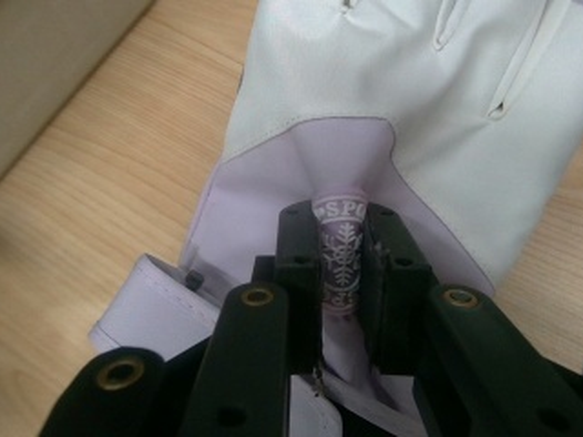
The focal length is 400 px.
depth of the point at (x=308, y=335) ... 3.0 in
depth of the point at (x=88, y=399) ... 2.0 in
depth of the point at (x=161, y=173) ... 9.0 in
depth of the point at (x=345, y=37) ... 3.6 in
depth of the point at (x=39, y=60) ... 9.2 in
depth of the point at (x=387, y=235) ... 3.4 in
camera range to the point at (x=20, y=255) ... 9.0 in
